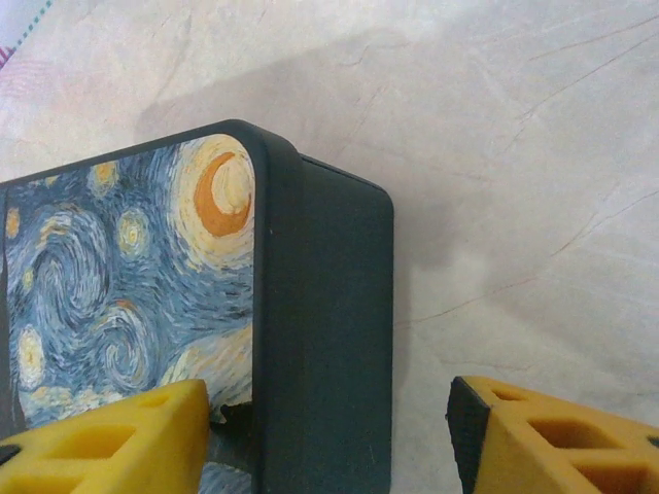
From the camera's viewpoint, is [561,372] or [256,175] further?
[561,372]

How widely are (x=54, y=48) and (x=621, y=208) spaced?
15.56 inches

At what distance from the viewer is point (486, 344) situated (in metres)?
0.13

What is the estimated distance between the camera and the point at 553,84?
125 mm

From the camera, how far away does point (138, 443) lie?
2.52 inches

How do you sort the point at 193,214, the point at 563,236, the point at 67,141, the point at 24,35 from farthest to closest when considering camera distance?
1. the point at 24,35
2. the point at 67,141
3. the point at 563,236
4. the point at 193,214

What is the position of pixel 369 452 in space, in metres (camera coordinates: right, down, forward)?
(0.014, 0.063, 0.125)

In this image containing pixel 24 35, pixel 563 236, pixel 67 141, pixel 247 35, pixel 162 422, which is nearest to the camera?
pixel 162 422

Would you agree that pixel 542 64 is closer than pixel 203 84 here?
Yes

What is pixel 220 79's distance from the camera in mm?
210

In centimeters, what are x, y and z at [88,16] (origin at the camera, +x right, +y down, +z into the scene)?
(-17.3, -17.0, 29.3)

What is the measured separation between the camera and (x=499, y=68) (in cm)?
13.4

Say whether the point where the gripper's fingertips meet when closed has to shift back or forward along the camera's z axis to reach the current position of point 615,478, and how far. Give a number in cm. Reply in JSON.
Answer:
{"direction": "back", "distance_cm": 3.4}

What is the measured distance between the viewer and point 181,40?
0.23 meters

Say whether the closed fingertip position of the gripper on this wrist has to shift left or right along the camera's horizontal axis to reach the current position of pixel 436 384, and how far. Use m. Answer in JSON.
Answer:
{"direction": "right", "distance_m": 0.037}

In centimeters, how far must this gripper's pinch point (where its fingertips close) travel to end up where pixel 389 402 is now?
5.6

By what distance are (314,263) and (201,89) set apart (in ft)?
0.53

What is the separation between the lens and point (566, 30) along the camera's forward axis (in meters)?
0.12

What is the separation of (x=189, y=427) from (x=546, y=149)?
0.410ft

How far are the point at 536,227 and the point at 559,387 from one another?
0.05 metres

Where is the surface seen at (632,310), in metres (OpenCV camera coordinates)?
(0.086, 0.017, 0.111)

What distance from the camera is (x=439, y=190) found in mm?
143

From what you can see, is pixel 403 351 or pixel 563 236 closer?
pixel 563 236

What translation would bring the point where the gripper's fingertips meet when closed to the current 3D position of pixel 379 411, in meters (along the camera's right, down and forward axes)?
(0.016, 0.018, 0.039)

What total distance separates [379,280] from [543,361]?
56 mm

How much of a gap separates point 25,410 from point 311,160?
14.1cm

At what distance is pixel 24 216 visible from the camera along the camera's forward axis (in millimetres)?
155
